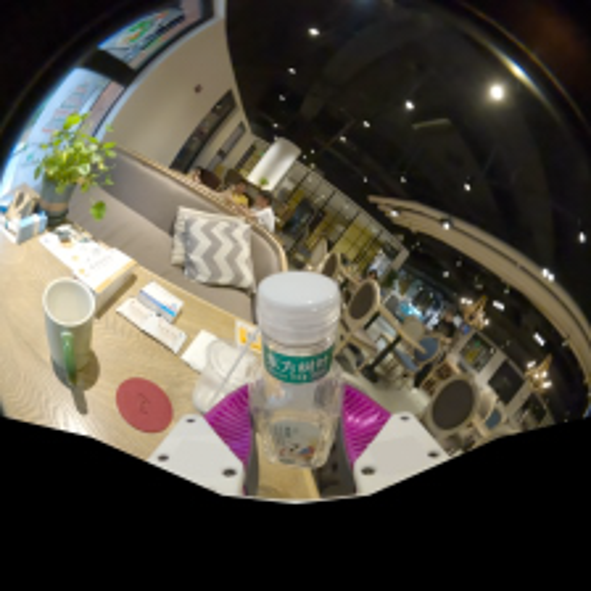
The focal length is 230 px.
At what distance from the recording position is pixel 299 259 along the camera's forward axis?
6.007 meters

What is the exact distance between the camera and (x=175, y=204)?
1.210 metres

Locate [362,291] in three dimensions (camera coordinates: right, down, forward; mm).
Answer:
(718, -35, 2415)

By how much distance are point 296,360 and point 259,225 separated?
1470mm

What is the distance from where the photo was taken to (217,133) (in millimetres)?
3620

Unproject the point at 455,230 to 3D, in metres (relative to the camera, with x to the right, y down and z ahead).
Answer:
(2.812, -1.129, 3.240)

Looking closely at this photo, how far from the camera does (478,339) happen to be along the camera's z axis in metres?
4.665

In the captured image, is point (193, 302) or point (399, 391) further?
point (399, 391)

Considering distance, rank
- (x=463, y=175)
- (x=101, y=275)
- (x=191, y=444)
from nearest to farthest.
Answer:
(x=191, y=444) < (x=101, y=275) < (x=463, y=175)

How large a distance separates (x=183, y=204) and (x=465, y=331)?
6022 mm

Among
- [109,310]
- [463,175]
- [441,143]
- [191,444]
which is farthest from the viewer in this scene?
[463,175]

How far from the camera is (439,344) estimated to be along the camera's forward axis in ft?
9.394

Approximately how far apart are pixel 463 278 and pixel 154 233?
6.136m

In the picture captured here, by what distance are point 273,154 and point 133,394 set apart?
535.4cm

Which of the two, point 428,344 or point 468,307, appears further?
point 468,307

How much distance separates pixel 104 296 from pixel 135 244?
2.681ft

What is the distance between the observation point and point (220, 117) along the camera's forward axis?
3.211m

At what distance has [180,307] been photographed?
0.452 m

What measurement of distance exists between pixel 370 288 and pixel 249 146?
210.71 inches

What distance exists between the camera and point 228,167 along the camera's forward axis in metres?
5.215

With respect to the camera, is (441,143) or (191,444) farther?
(441,143)

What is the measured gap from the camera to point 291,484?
271 millimetres

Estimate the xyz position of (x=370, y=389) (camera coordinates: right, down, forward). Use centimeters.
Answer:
(92.4, 116.7, 258.3)
